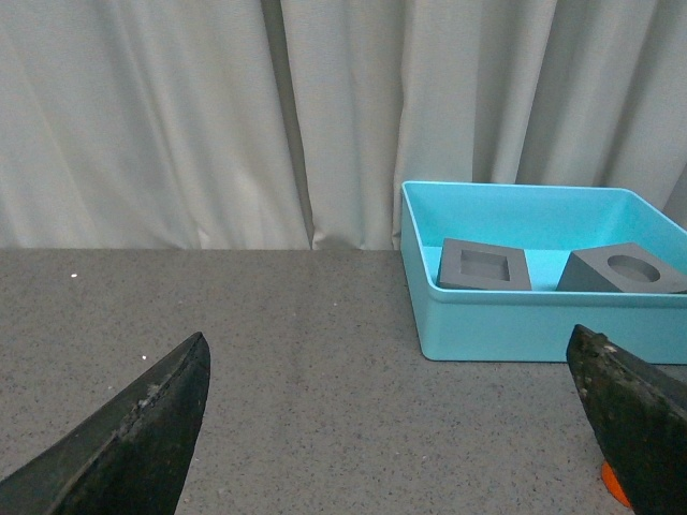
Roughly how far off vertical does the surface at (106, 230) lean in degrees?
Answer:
4
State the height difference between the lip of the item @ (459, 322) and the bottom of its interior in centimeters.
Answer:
10.1
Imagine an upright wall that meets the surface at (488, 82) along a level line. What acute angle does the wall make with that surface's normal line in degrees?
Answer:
90
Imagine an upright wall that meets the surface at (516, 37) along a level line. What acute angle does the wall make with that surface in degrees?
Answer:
5
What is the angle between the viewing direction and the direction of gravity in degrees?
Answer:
57
